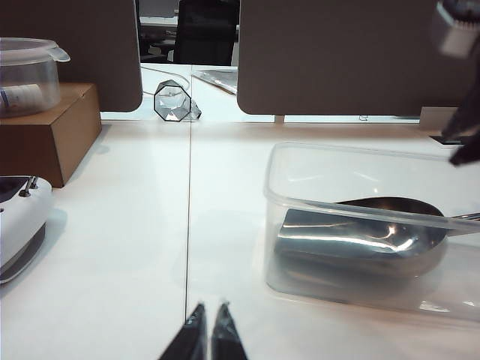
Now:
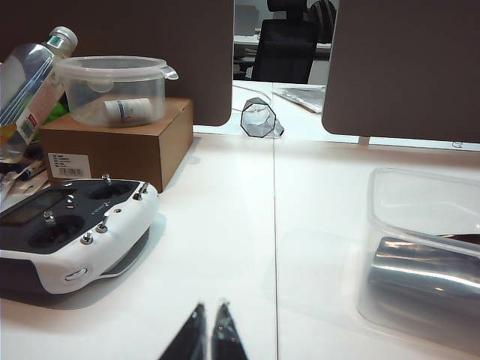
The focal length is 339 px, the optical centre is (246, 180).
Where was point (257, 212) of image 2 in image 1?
[170, 198]
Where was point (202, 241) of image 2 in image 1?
[109, 234]
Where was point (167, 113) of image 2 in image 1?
[63, 100]
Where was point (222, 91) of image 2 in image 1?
[129, 74]
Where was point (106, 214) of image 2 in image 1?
out of view
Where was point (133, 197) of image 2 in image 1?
[19, 194]
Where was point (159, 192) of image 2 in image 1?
[58, 186]
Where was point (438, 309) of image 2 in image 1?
[338, 270]
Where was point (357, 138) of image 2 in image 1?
[272, 117]
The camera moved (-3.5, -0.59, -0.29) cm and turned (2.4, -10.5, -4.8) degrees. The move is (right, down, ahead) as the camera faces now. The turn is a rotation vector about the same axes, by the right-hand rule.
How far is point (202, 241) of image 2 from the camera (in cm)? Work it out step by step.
In image 1: (109, 234)
Lens distortion: small
Corrected for the turn = (109, 234) rotated by (-2.4, 10.5, 4.8) degrees = (172, 237)
Disparity in x = 172 - 202 = -30 px
Pixels from centre = 172 - 246 = -74 px
Depth = (focal length * move right - pixels from centre * move ahead) / disparity = (339 * (-3.5) - (-74) * (-0.29)) / (-30) = (-1186.5 - 21.46) / (-30) = -1207.96 / (-30) = 40.3 cm
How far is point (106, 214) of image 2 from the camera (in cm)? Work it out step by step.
In image 1: out of view, so can't triangulate
Estimated depth ≈ 33.2 cm
